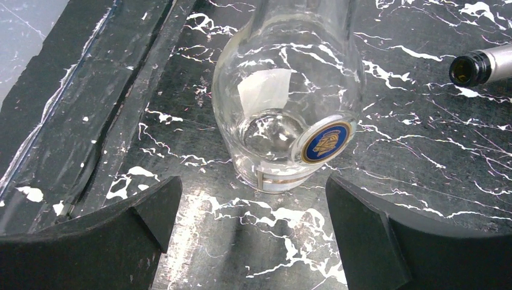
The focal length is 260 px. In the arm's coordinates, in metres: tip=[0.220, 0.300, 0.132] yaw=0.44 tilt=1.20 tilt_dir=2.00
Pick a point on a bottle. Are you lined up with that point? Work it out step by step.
Bottle: pixel (482, 66)
Going straight down, the gripper lands at: (250, 204)
Offset right in the picture ≈ 0.180 m
Offset up in the picture ≈ 0.093 m
Picture right, in the arm's axes = (cos(yaw), sin(yaw)) = (cos(0.44), sin(0.44)) = (0.905, 0.426)
Picture up, in the arm's axes = (-sin(yaw), cos(yaw)) = (-0.426, 0.905)
Move = offset right × picture right + offset up × picture up = 0.180 × (0.905, 0.426) + 0.093 × (-0.426, 0.905) = (0.123, 0.161) m
Goal = tip + move = (0.220, 0.300) + (0.123, 0.161) = (0.343, 0.461) m
Distance to move = √(0.123² + 0.161²) = 0.203 m
Lined up (within 0.02 m)? 0.203 ≥ 0.02, so no
